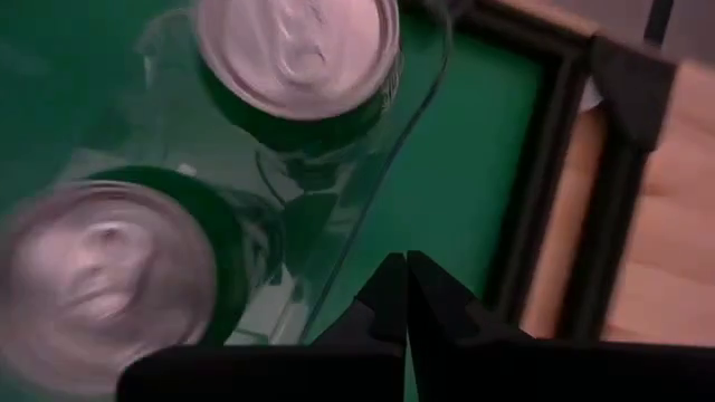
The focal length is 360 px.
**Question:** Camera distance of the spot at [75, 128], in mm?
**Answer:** 213

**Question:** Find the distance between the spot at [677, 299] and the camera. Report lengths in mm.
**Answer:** 243

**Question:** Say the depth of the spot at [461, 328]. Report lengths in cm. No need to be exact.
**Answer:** 6

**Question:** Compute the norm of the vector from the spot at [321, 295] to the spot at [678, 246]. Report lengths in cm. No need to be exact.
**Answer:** 24

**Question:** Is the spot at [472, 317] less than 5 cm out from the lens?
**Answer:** no

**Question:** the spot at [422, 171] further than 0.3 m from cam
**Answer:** no

